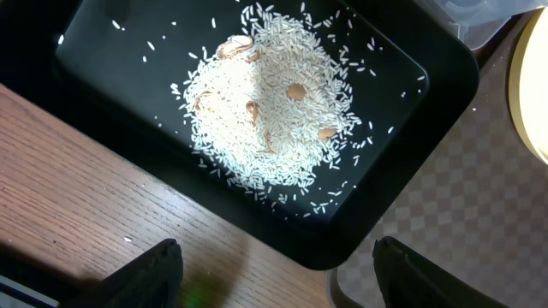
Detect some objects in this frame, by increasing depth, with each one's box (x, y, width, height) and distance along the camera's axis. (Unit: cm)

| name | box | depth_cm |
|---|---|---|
| black tray | [56, 0, 423, 270] | 20.2 |
| brown almond | [217, 35, 36, 25] | 20.4 |
| brown almond | [194, 92, 23, 19] | 21.0 |
| brown almond | [287, 83, 19, 18] | 21.2 |
| brown almond | [246, 101, 13, 26] | 21.2 |
| brown almond | [319, 128, 18, 11] | 22.2 |
| brown checkered placemat | [338, 39, 210, 269] | 24.6 |

